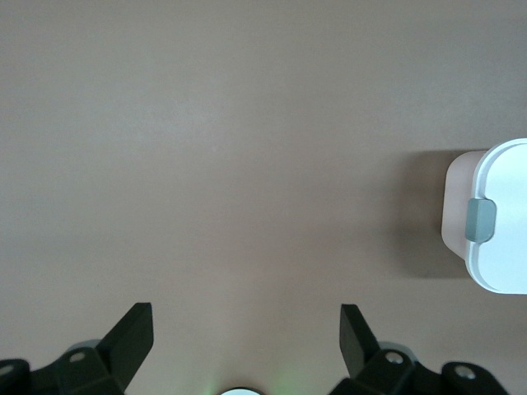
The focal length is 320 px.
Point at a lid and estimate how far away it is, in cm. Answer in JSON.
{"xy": [496, 217], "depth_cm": 46.8}
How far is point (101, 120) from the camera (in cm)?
61.3
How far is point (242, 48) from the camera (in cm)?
58.6
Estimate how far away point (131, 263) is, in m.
0.66
